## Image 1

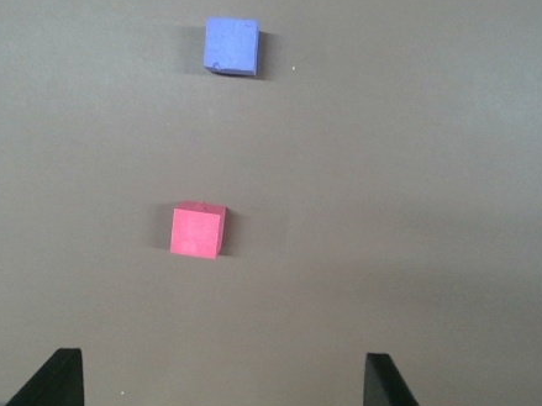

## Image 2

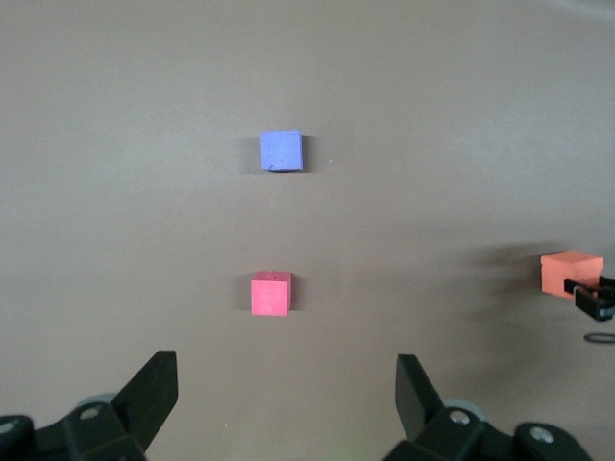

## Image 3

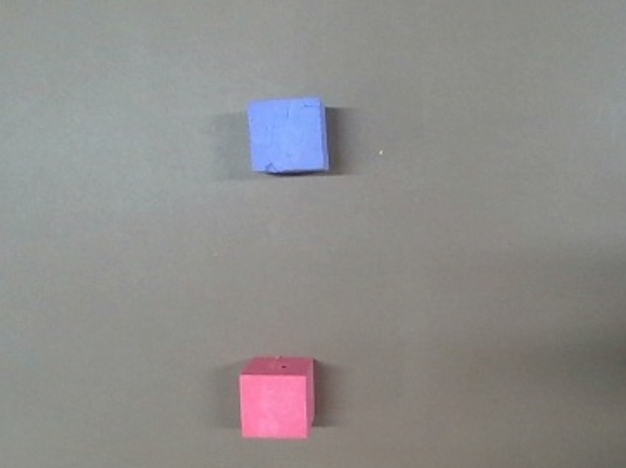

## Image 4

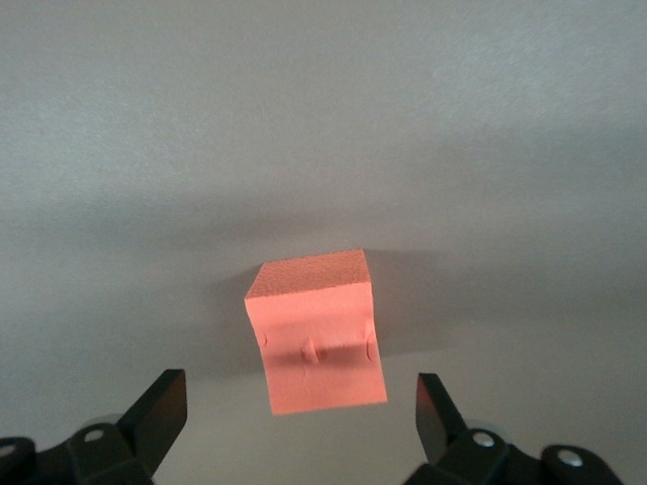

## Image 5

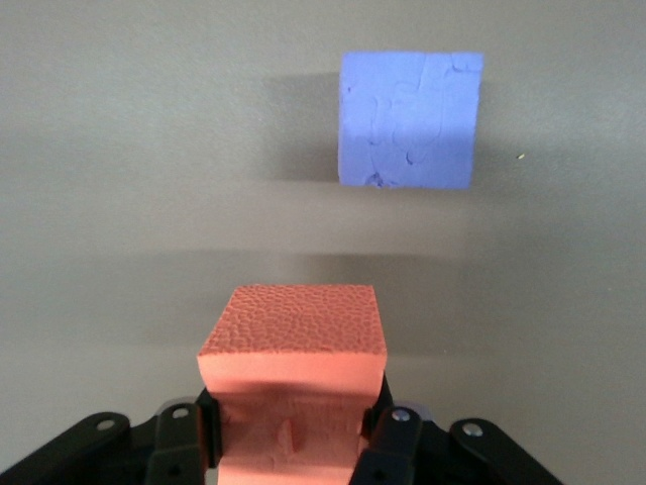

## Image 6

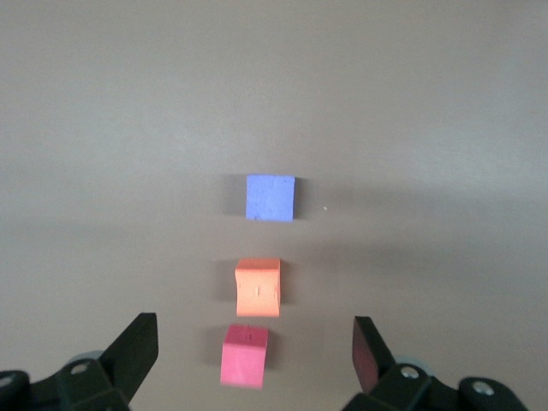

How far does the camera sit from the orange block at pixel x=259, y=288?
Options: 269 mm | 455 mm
455 mm
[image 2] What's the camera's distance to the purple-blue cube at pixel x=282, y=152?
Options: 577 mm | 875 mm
577 mm
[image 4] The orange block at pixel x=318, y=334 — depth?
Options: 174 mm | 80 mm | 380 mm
174 mm
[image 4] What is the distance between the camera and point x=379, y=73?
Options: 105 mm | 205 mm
205 mm
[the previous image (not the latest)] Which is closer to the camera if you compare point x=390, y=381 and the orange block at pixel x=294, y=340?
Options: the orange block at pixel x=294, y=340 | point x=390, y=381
the orange block at pixel x=294, y=340
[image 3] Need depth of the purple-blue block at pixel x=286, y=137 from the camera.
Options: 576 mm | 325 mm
576 mm
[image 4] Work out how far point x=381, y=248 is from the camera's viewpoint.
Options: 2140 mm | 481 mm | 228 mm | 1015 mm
228 mm
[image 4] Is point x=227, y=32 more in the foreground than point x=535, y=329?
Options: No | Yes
Yes
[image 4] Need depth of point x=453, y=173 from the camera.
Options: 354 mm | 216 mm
216 mm
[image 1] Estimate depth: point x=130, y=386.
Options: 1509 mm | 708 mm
708 mm
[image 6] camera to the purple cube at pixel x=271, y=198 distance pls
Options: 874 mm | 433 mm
433 mm
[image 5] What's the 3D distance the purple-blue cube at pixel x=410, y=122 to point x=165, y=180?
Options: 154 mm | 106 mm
154 mm
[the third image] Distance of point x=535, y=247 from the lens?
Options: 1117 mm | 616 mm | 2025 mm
616 mm
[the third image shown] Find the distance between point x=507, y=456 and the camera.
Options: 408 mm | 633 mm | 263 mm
633 mm
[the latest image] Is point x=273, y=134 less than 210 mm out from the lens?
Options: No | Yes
No
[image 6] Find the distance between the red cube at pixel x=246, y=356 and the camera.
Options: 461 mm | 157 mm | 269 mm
461 mm
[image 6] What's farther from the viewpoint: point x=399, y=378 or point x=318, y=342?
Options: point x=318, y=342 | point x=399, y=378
point x=318, y=342
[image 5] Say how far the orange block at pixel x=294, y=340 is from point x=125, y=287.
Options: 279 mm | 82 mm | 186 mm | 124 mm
186 mm
